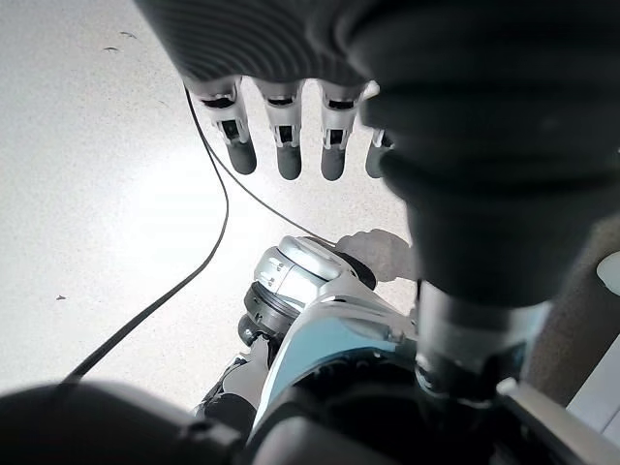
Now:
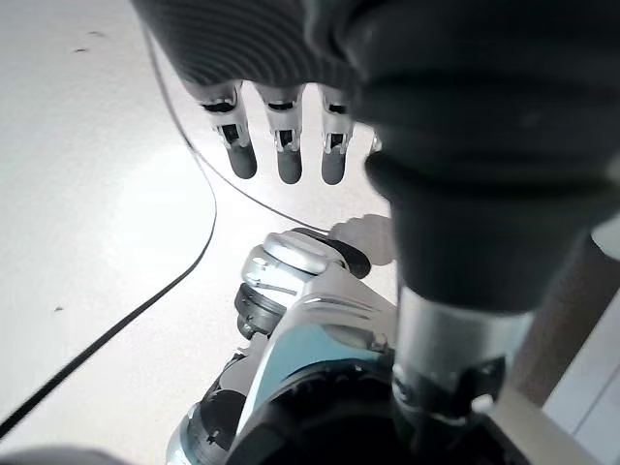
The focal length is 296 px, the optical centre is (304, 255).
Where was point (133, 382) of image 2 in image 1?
[128, 378]
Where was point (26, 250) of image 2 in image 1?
[36, 237]
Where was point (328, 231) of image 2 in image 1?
[336, 243]
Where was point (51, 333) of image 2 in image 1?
[52, 322]
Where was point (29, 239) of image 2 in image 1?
[40, 227]
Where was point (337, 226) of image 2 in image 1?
[345, 239]
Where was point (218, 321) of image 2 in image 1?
[219, 323]
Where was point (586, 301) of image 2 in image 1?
[589, 334]
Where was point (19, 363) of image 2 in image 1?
[16, 349]
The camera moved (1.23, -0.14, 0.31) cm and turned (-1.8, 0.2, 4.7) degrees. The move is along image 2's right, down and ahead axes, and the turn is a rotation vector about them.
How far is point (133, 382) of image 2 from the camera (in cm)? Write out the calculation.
In image 1: (128, 378)
Lens distortion: small
Without the rotation = (128, 378) rotated by (1.8, -0.2, -4.7) degrees = (139, 381)
Parallax in x = 139 - 133 = 6 px, too small to triangulate
Estimated depth ~ 73.4 cm
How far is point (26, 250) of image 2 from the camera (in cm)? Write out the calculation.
In image 1: (36, 237)
Lens distortion: too large to triangulate
Estimated depth ~ 70.3 cm
